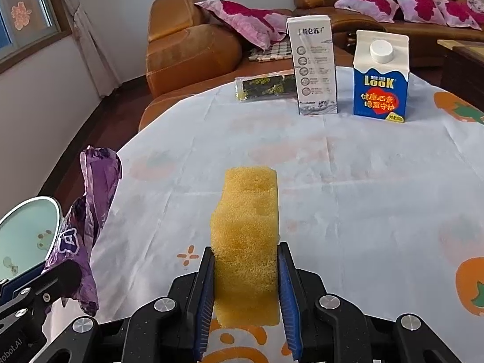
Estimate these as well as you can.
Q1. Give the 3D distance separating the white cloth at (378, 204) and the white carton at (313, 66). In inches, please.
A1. Straight line: 7.5 in.

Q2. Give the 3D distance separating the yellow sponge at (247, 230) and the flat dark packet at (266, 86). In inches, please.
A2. Straight line: 13.2 in.

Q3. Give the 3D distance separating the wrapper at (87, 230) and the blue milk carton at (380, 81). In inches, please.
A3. Straight line: 13.6 in.

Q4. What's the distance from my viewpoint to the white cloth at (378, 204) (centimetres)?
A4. Approximately 22.3 cm.

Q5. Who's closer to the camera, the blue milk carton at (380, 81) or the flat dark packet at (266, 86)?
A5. It looks like the blue milk carton is nearer.

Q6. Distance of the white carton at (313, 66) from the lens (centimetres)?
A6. Around 31.1 cm.

